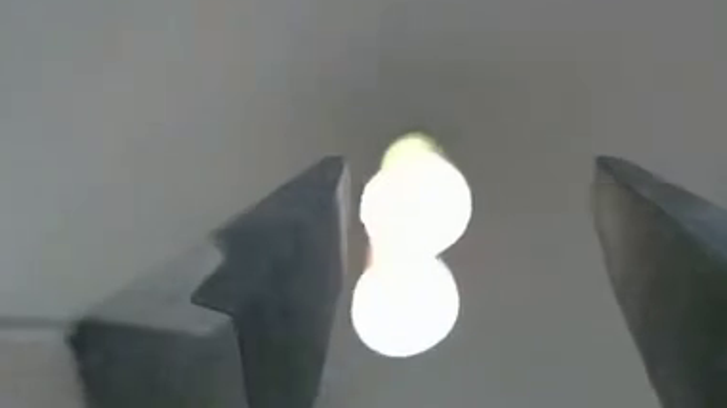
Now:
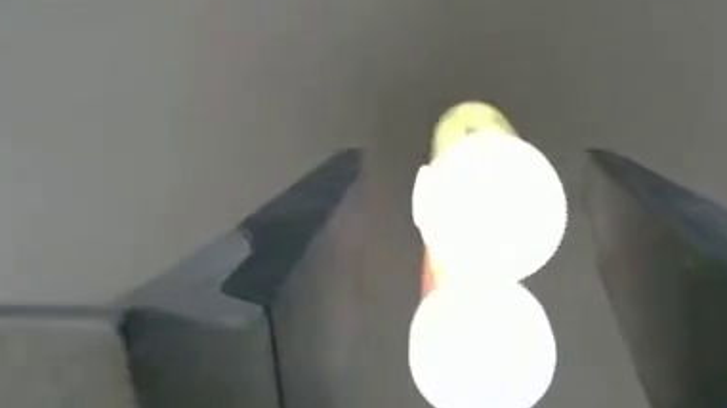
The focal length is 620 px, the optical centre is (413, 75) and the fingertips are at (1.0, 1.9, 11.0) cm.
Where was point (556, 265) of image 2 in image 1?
[464, 245]
